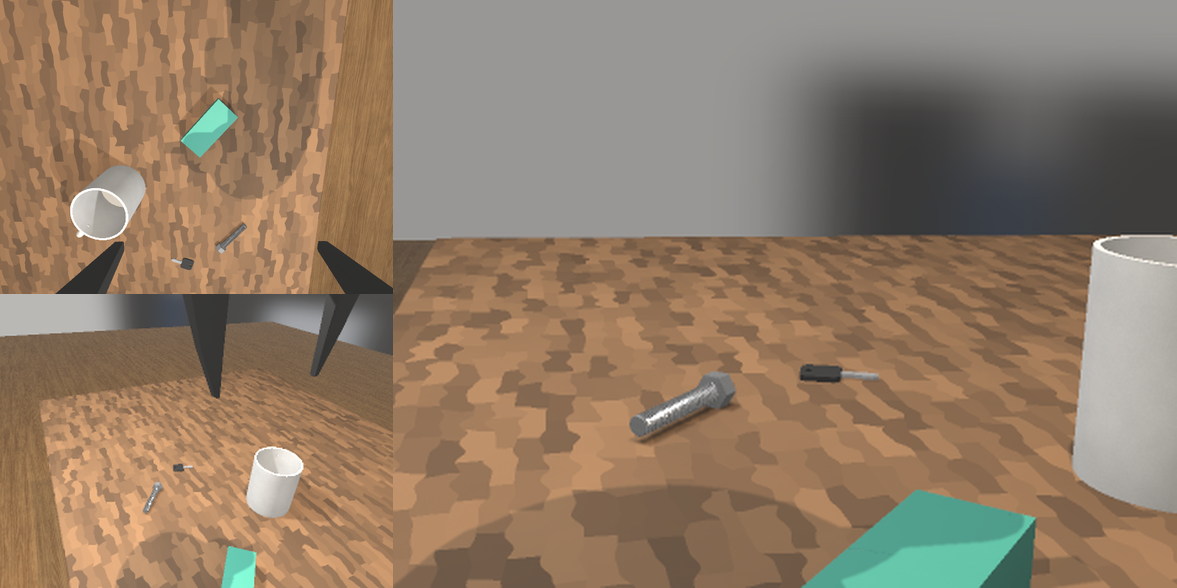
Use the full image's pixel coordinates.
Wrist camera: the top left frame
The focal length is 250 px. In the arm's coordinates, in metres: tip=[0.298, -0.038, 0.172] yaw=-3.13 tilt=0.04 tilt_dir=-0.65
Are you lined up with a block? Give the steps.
Block: pixel (209, 127)
Going straight down, the gripper lands at: (213, 136)
Gap right in the image ≈ -0.007 m
Gap up in the image ≈ 0.013 m
Image right, in the arm's axes = (cos(yaw), sin(yaw)) = (cos(-3.13), sin(-3.13)) = (-1.000, -0.012)
Image up, in the arm's axes = (-sin(yaw), cos(yaw)) = (0.012, -1.000)
Move = gap right × image right + gap up × image up = -0.007 × (-1.000, -0.012) + 0.013 × (0.012, -1.000) = (0.007, -0.013) m
Target = tip + move = (0.298, -0.038) + (0.007, -0.013) = (0.305, -0.051) m
Length of the move = √(0.007² + (-0.013)²) = 0.015 m
Lined up (within 0.02 m)? 0.015 < 0.02, so yes
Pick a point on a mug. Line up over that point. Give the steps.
Mug: pixel (104, 207)
Going straight down, the gripper lands at: (213, 136)
Gap right in the image ≈ -0.184 m
Gap up in the image ≈ -0.127 m
Image right, in the arm's axes = (cos(yaw), sin(yaw)) = (cos(-3.13), sin(-3.13)) = (-1.000, -0.012)
Image up, in the arm's axes = (-sin(yaw), cos(yaw)) = (0.012, -1.000)
Move = gap right × image right + gap up × image up = -0.184 × (-1.000, -0.012) + (-0.127) × (0.012, -1.000) = (0.182, 0.129) m
Target = tip + move = (0.298, -0.038) + (0.182, 0.129) = (0.480, 0.091) m
Length of the move = √(0.182² + 0.129²) = 0.223 m
Lined up before the move (within 0.02 m)? 0.223 ≥ 0.02, so no
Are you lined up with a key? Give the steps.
Key: pixel (184, 263)
Going straight down, the gripper lands at: (213, 136)
Gap right in the image ≈ -0.052 m
Gap up in the image ≈ -0.257 m
Image right, in the arm's axes = (cos(yaw), sin(yaw)) = (cos(-3.13), sin(-3.13)) = (-1.000, -0.012)
Image up, in the arm's axes = (-sin(yaw), cos(yaw)) = (0.012, -1.000)
Move = gap right × image right + gap up × image up = -0.052 × (-1.000, -0.012) + (-0.257) × (0.012, -1.000) = (0.049, 0.258) m
Target = tip + move = (0.298, -0.038) + (0.049, 0.258) = (0.347, 0.220) m
Length of the move = √(0.049² + 0.258²) = 0.263 m
Lined up (within 0.02 m)? 0.263 ≥ 0.02, so no
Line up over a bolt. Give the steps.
Bolt: pixel (229, 240)
Going straight down, the gripper lands at: (213, 136)
Gap right in the image ≈ 0.032 m
Gap up in the image ≈ -0.198 m
Image right, in the arm's axes = (cos(yaw), sin(yaw)) = (cos(-3.13), sin(-3.13)) = (-1.000, -0.012)
Image up, in the arm's axes = (-sin(yaw), cos(yaw)) = (0.012, -1.000)
Move = gap right × image right + gap up × image up = 0.032 × (-1.000, -0.012) + (-0.198) × (0.012, -1.000) = (-0.034, 0.198) m
Target = tip + move = (0.298, -0.038) + (-0.034, 0.198) = (0.264, 0.160) m
Length of the move = √((-0.034)² + 0.198²) = 0.201 m
Lined up before the move (within 0.02 m)? 0.201 ≥ 0.02, so no
